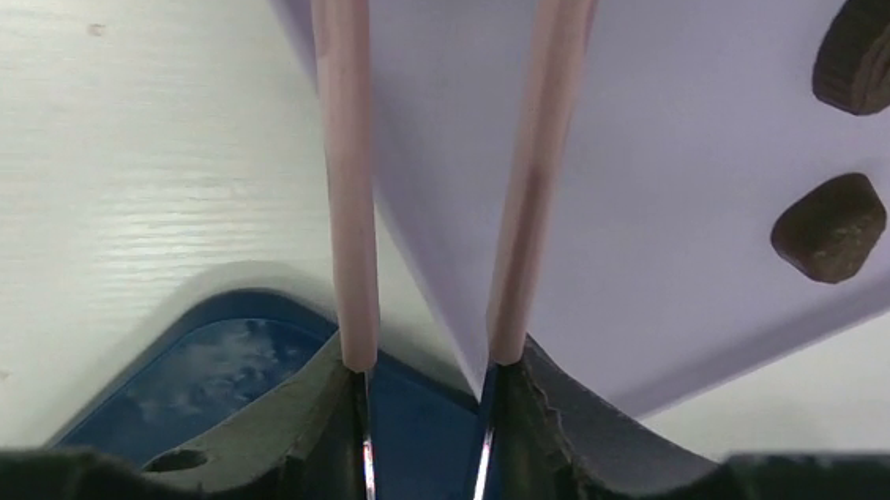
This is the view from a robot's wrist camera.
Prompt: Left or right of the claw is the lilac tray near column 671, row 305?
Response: For the lilac tray near column 671, row 305, it's right.

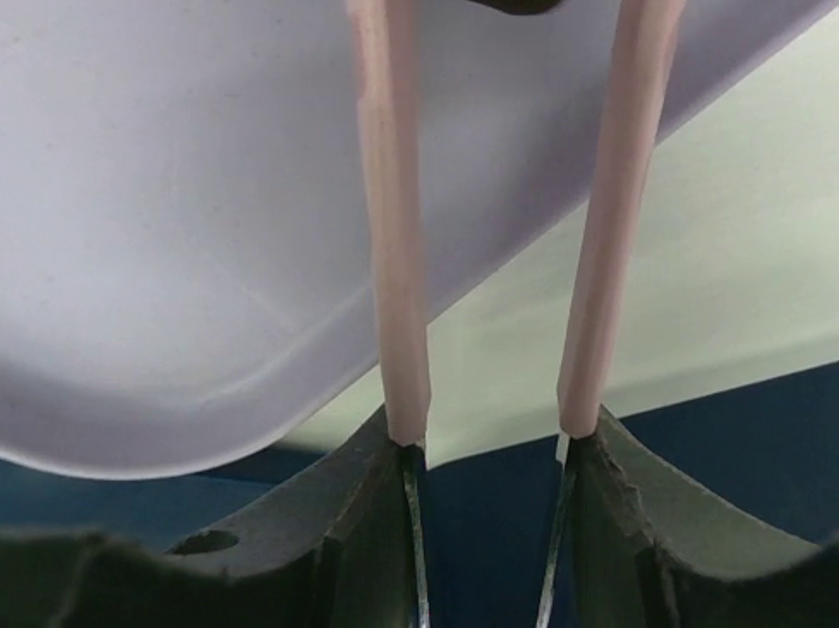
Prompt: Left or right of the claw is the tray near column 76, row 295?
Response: For the tray near column 76, row 295, it's left.

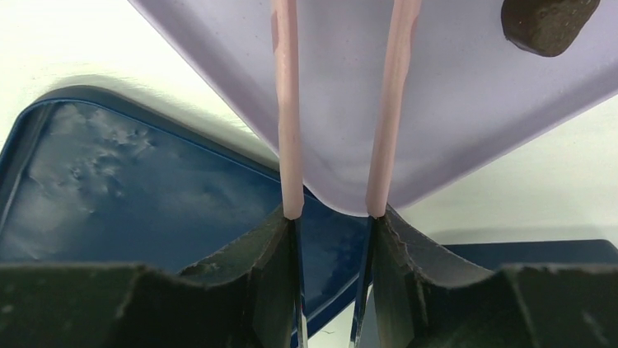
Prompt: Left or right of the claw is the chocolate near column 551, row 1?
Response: For the chocolate near column 551, row 1, it's right.

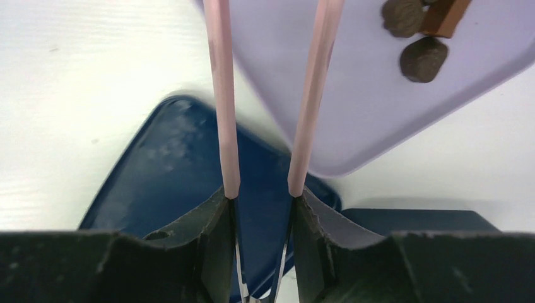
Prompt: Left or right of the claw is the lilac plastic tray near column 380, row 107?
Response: For the lilac plastic tray near column 380, row 107, it's right.

